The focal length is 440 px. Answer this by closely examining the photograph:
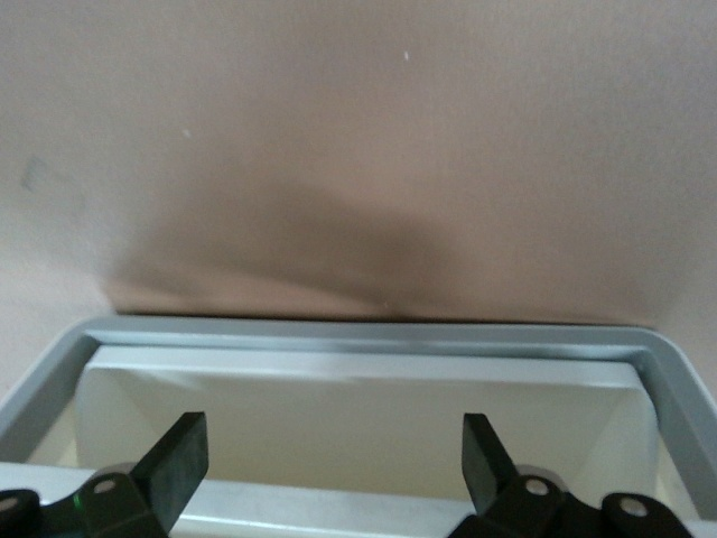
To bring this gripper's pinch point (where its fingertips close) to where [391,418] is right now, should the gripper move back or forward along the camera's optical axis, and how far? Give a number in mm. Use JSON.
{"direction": "forward", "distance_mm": 53}

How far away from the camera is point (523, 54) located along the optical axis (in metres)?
0.124

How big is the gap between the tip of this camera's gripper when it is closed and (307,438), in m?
0.085

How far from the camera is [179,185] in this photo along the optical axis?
0.170 metres

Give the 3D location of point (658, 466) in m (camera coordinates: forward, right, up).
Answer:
(0.172, 0.118, -0.077)

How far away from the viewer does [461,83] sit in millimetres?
132

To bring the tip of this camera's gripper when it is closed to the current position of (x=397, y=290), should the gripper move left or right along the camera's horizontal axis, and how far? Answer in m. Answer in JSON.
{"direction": "right", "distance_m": 0.026}

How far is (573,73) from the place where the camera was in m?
0.125

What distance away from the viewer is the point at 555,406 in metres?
0.195

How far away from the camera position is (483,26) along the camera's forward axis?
0.396 feet

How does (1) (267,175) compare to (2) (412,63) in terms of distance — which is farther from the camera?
(1) (267,175)

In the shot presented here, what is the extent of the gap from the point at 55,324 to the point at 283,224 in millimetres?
164

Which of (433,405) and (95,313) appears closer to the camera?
(433,405)

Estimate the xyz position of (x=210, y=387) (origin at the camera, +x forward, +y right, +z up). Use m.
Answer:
(0.214, -0.075, -0.056)

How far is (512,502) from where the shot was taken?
0.323ft

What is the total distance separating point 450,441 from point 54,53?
0.771 feet

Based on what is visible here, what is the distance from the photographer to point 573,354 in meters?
0.186

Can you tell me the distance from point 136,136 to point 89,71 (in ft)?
0.078

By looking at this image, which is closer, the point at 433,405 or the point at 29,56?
the point at 29,56

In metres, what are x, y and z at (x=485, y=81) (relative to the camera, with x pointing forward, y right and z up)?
(0.130, 0.037, 0.058)

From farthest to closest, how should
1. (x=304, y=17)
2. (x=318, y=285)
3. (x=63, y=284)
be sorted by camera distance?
(x=63, y=284) → (x=318, y=285) → (x=304, y=17)

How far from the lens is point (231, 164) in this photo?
0.161 meters

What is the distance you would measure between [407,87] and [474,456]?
0.116m

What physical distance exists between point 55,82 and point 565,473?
29.5cm

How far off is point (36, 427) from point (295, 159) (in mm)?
159

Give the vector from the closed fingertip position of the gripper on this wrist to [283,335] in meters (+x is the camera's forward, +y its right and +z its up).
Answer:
(0.038, -0.026, 0.034)

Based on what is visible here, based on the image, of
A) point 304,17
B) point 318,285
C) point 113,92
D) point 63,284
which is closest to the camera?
point 304,17
